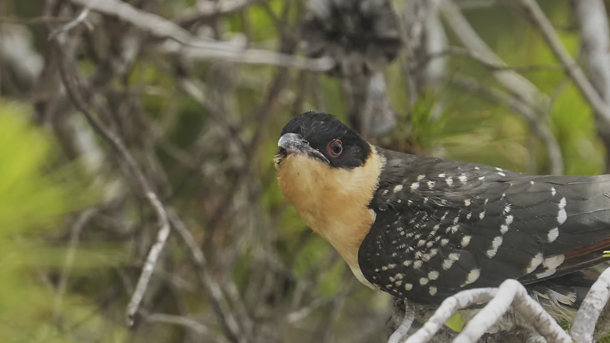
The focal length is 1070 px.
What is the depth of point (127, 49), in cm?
89.2
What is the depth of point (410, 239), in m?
0.70
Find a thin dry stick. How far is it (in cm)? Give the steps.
Position in the image: (137, 183)
Opposite edges: (56, 39), (134, 322)
Span in pixels = sqrt((134 - 56)^2 + (322 - 39)^2) = 294 px
True span: about 20.4 cm
Depth = focal length * true span / span in pixels = 1070 * 20.4 / 294 = 74.2 cm
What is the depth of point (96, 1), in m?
0.74
